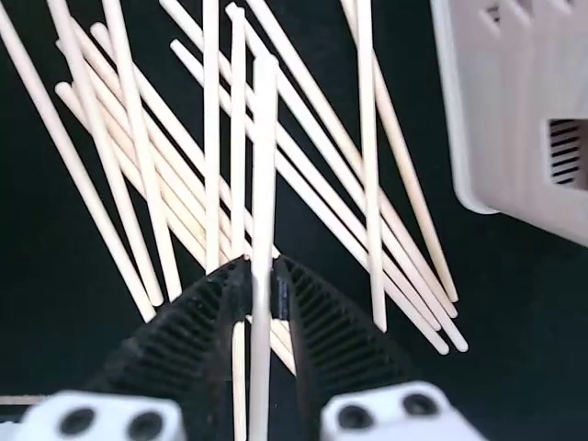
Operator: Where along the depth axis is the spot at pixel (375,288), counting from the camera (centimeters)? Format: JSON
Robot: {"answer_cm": 19.8}
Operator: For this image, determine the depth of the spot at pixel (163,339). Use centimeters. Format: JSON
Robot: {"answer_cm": 9.4}
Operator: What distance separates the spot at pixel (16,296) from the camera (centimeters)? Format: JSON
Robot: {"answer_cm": 17.8}
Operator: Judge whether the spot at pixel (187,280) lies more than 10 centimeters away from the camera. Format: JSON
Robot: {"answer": true}
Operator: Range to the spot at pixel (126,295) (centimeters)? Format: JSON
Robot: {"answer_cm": 18.5}
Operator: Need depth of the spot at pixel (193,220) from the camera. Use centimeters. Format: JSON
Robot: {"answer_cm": 18.0}
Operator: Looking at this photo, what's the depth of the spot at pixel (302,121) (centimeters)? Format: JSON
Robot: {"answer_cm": 17.5}
